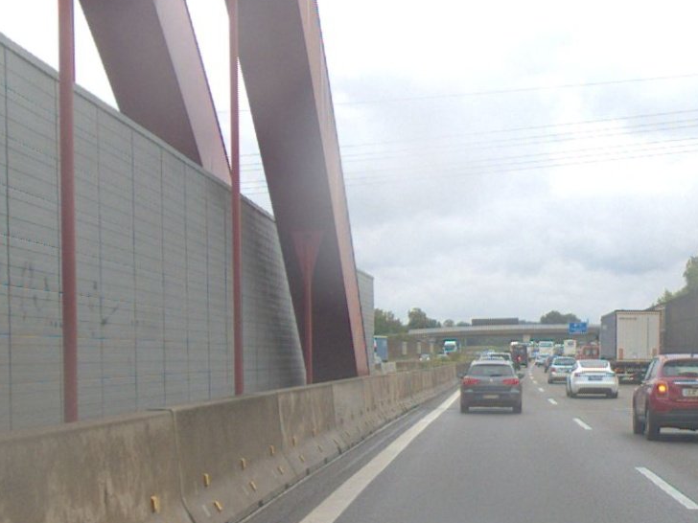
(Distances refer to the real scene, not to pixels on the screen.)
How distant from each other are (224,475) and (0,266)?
13.6ft

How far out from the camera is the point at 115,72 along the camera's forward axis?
29.9 metres

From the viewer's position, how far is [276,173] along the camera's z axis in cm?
3281

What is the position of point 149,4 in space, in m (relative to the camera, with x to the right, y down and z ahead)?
(-3.48, -4.29, 28.06)

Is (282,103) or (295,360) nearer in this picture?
(282,103)

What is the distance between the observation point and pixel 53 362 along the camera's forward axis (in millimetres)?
18266

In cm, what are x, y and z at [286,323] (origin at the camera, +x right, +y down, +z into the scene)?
(-155, 148, 3896)

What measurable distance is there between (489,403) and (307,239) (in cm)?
893

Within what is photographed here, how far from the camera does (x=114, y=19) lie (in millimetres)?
28541

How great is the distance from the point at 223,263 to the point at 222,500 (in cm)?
1687

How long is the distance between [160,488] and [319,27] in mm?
20649

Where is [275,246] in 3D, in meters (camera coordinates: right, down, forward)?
(-1.73, -0.33, 37.29)

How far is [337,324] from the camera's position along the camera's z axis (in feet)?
124

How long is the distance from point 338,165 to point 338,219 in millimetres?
1151

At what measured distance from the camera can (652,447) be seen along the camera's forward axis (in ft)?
84.9

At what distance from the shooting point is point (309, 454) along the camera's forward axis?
1933 cm

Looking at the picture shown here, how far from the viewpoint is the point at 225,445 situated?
13.9m

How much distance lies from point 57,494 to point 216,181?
69.1 feet

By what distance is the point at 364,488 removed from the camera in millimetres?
17763
